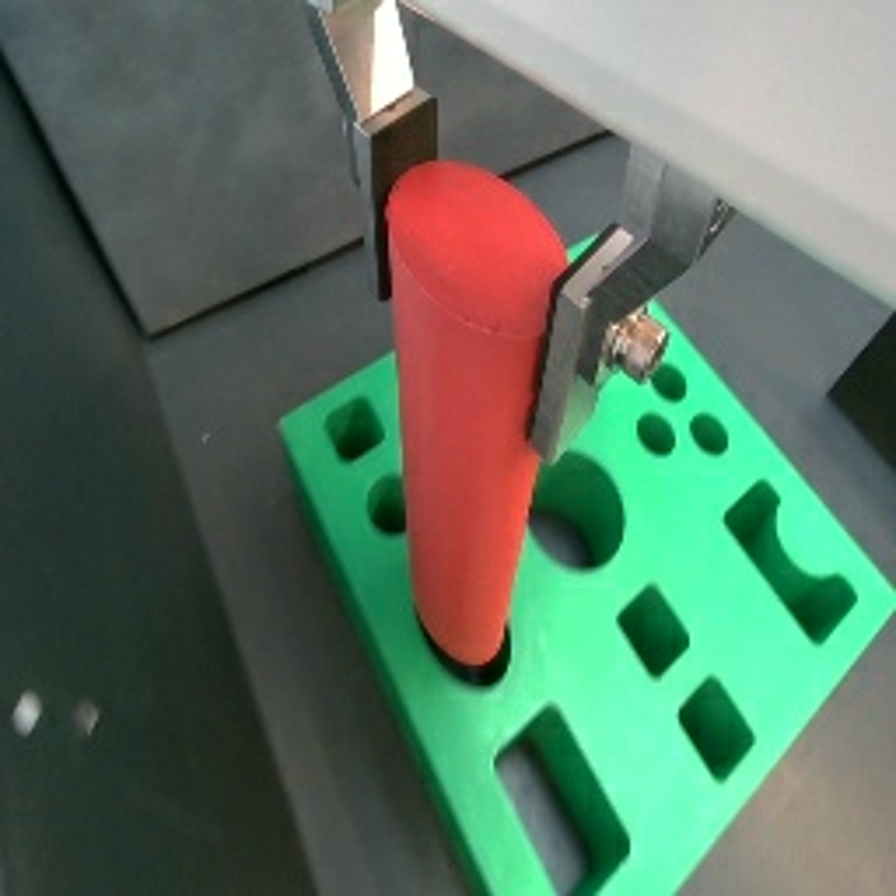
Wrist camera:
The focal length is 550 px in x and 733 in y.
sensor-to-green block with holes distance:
0.26 meters
